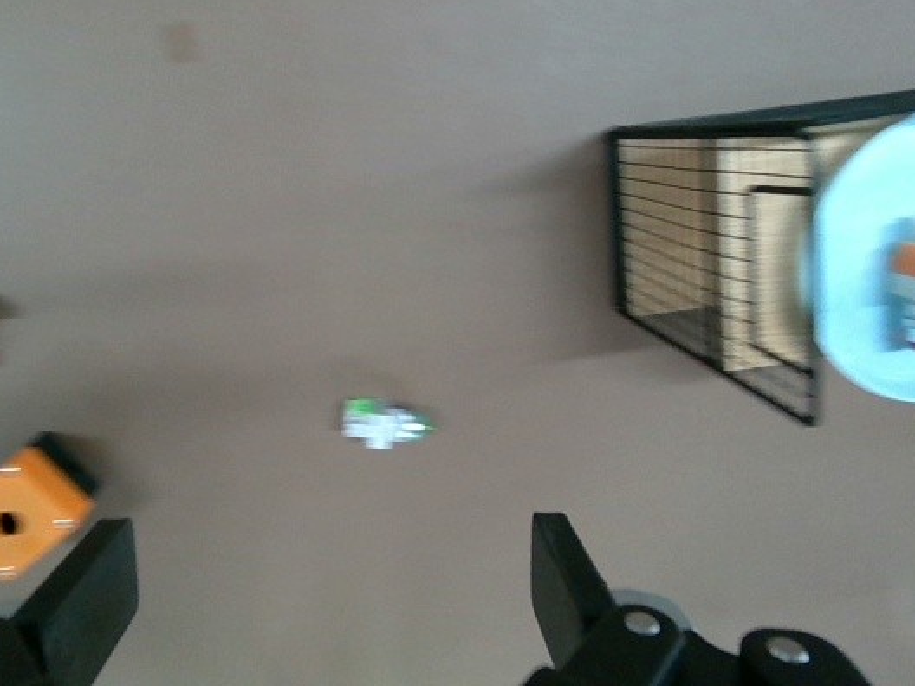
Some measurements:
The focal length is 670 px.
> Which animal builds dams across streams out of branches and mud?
The beaver
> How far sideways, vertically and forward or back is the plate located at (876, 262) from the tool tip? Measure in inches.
right 12.5 inches, up 2.0 inches and forward 9.9 inches
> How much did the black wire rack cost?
I can't tell its price from a photo.
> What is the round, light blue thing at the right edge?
A plate or shallow dish
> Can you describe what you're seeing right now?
I see a grey surface with a small white and green item in the middle, a black wire-sided holder and a light blue round dish on the right, an orange and black object on the left, and black gripper fingers along the bottom edge.
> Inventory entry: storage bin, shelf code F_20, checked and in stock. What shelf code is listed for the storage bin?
F_20
